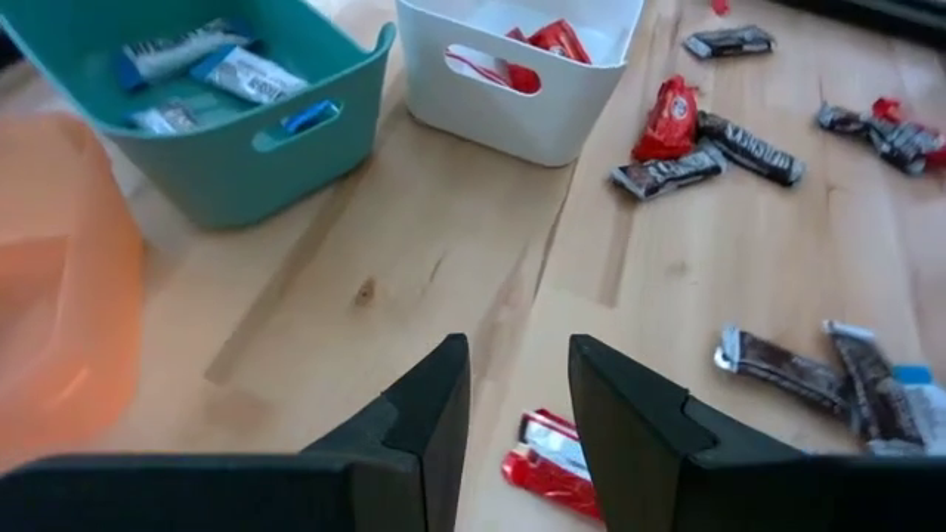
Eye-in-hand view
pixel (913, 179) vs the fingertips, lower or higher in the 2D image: higher
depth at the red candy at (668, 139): 12.5 inches
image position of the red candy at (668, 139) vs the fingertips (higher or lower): higher
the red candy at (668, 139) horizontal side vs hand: right
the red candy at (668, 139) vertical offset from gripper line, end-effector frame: up 1.1 inches
